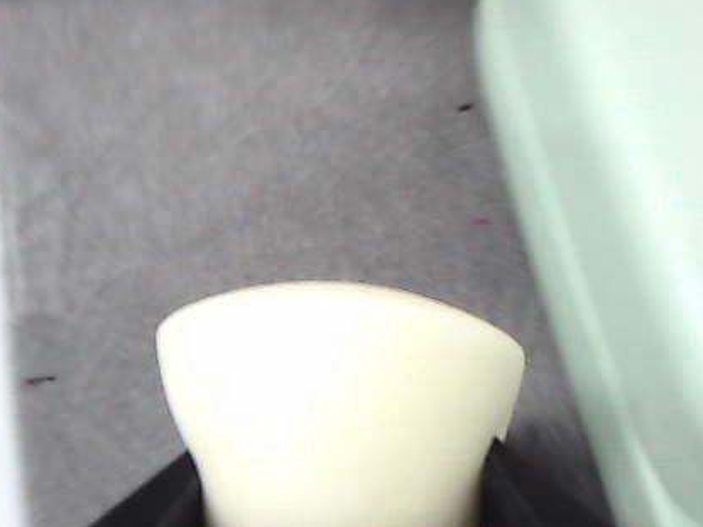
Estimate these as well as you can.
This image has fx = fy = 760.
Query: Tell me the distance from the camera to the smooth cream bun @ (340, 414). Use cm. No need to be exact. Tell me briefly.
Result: That's 10 cm.
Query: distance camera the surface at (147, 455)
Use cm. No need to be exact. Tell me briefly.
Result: That's 21 cm.
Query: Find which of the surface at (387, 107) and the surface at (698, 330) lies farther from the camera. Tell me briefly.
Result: The surface at (387, 107).
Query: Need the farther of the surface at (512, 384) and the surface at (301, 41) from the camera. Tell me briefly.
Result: The surface at (301, 41).
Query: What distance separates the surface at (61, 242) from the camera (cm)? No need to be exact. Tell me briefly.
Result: It's about 23 cm away.
